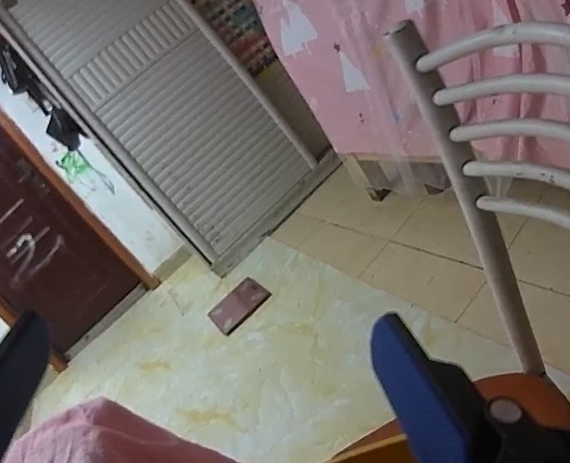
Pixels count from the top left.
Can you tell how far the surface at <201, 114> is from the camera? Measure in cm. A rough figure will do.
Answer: 206 centimetres
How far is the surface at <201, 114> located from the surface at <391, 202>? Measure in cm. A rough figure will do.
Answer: 97 centimetres
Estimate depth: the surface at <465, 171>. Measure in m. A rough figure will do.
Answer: 0.39 metres
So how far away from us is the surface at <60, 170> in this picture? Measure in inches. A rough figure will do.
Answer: 93 inches
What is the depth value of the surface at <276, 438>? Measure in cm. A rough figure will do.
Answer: 121 centimetres
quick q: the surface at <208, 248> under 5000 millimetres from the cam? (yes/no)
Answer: yes
